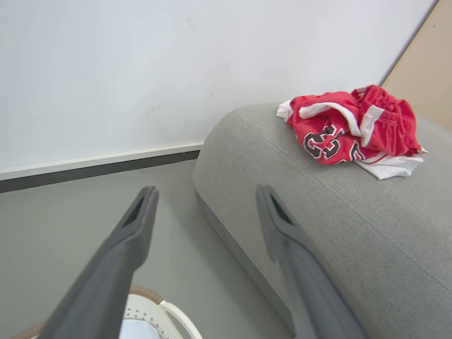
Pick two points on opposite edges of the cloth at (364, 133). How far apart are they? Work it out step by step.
Physical size ≈ 18.8 cm
Edge pixels: (301, 144), (415, 126)
Size in the image = sqrt((415 - 301)^2 + (144 - 126)^2) = 115 px
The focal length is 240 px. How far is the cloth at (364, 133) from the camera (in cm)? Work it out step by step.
Distance = focal length * physical size / size in the image = 240 * 18.8 / 115 = 39.2 cm
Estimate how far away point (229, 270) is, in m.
0.599
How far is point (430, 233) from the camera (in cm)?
33.9
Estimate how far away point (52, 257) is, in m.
0.499
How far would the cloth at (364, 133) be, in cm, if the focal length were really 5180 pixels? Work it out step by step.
Distance = focal length * physical size / size in the image = 5180 * 18.8 / 115 = 846.8 cm
